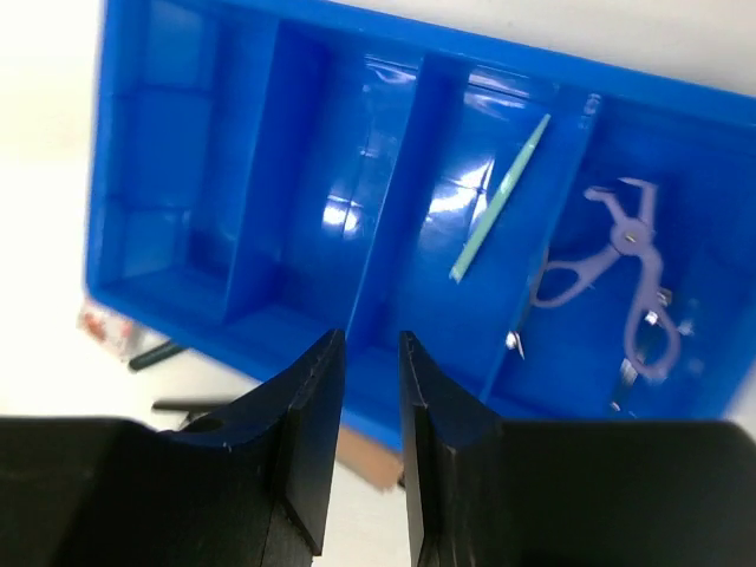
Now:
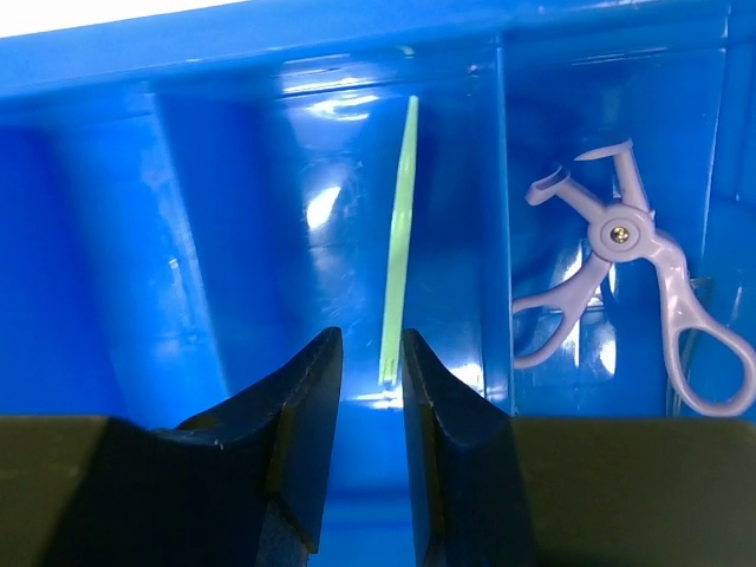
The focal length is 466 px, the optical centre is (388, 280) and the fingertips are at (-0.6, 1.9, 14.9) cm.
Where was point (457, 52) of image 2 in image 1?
[580, 98]
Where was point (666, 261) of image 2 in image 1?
[650, 263]
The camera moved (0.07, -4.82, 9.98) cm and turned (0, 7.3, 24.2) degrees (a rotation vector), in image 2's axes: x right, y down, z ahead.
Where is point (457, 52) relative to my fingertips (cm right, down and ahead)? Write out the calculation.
Same point in image 1: (580, 98)
Lens distortion: small, but the parallax is too slight for a reliable depth
Depth: about 14.7 cm
Right of the camera = (x - centre x) * depth / focal length = (457 - 388) * 14.7 / 466 = 2.2 cm
Down from the camera = (y - centre y) * depth / focal length = (52 - 280) * 14.7 / 466 = -7.2 cm
Offset = (right, down, depth) - fingertips = (2.2, -7.2, 14.7) - (-0.6, 1.9, 14.9) = (2.8, -9.1, -0.2) cm
Between the fingers? no
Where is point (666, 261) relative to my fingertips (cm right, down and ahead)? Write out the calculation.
Same point in image 1: (650, 263)
Lens distortion: small
Corrected for the turn = (650, 263) rotated by (0, -7.3, -24.2) degrees = (551, 176)
Disparity in x = 551 - 666 = -115 px
Pixels from centre = 551 - 388 = 163 px
Depth = (focal length * move right - pixels from centre * move ahead) / disparity = (466 * 0.07 - 163 * 9.98) / (-115) = (32.62 - 1626.74) / (-115) = -1594.12 / (-115) = 13.9 cm
Right of the camera = (x - centre x) * depth / focal length = (666 - 388) * 13.9 / 466 = 8.3 cm
Down from the camera = (y - centre y) * depth / focal length = (261 - 280) * 13.9 / 466 = -0.6 cm
Offset = (right, down, depth) - fingertips = (8.3, -0.6, 13.9) - (-0.6, 1.9, 14.9) = (8.9, -2.5, -1.0) cm
Between the fingers? no
